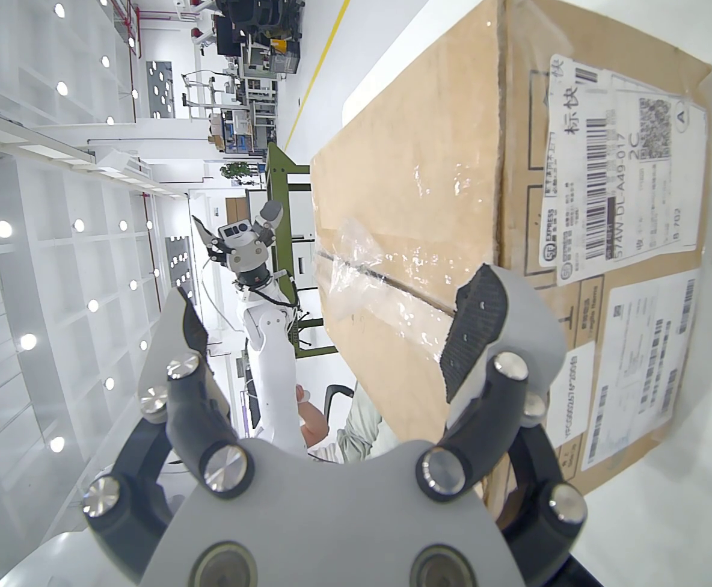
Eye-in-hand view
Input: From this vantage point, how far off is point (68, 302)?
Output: 168.3 in
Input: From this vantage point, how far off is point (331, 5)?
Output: 88.4 in
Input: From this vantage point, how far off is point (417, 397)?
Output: 7.2 in
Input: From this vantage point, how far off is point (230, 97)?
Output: 191.4 in
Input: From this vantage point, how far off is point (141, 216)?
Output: 243.9 in
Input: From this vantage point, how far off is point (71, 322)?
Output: 168.9 in
